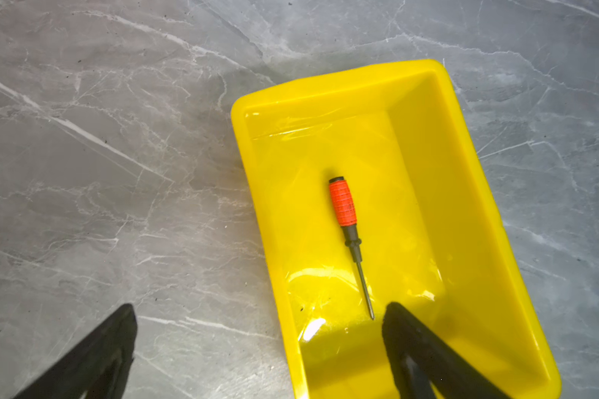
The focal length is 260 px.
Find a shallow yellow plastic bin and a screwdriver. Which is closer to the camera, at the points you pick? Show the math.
Shallow yellow plastic bin: at (373, 125), depth ≈ 27.2 cm
Screwdriver: at (343, 202), depth ≈ 23.8 cm
Comparison: 23.8 < 27.2
Closer to the camera: screwdriver
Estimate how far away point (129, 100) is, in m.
0.261
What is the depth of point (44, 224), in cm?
23.3
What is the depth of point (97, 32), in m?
0.272
